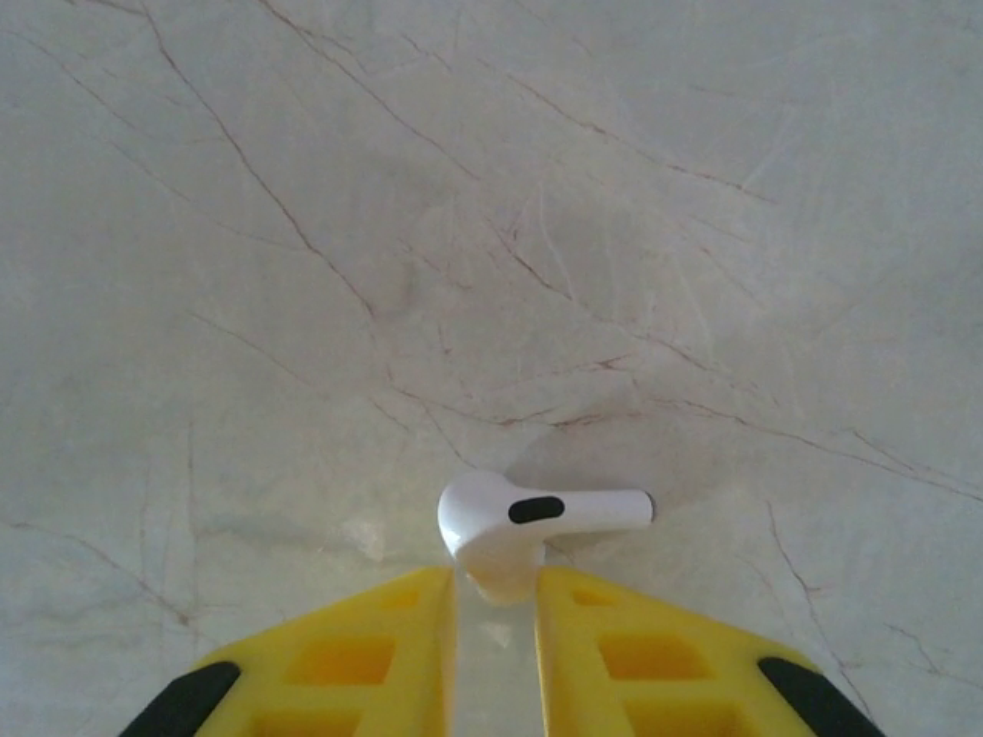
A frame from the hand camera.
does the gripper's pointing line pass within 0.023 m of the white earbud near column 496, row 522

Yep.

